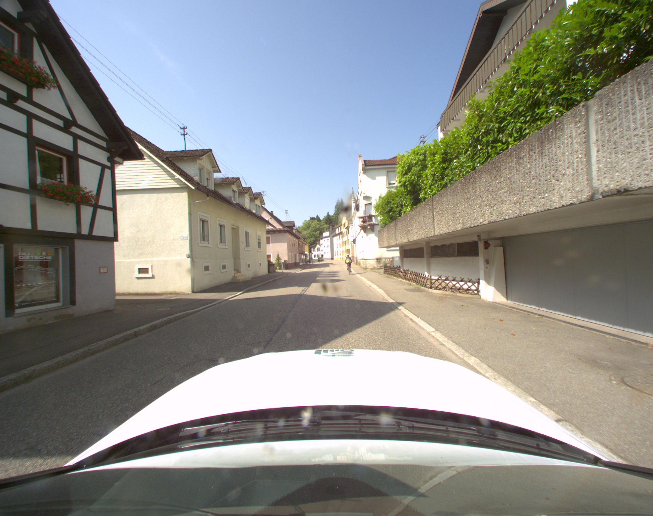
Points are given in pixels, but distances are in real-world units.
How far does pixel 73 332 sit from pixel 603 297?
11.7 meters

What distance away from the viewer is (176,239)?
1217 centimetres

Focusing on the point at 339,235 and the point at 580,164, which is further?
the point at 339,235

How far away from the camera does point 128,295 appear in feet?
38.9

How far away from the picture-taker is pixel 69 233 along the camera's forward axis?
6.97 m

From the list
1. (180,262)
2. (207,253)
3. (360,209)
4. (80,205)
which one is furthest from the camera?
(360,209)

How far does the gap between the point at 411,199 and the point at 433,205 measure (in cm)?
293

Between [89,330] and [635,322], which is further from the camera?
[89,330]

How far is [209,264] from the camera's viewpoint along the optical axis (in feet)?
45.1

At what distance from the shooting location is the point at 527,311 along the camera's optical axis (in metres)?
6.40

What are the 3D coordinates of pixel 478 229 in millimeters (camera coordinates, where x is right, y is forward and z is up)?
(4309, 7158, 791)

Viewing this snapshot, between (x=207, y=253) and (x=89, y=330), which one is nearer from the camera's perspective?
(x=89, y=330)

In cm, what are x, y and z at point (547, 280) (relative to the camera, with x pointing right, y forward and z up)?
(567, 639, -61)

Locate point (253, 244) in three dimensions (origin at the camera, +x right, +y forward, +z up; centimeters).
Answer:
(-679, 2123, 108)

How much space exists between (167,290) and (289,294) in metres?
6.51

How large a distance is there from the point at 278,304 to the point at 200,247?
7.27 meters

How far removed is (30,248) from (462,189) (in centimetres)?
1114

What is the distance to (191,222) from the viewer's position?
12.3m

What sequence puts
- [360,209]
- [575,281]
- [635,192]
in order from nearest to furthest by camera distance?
1. [635,192]
2. [575,281]
3. [360,209]

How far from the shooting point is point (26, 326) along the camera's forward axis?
5.95 metres

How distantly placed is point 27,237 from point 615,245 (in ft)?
42.9

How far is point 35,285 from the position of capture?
6.50m

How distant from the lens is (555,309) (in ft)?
20.3
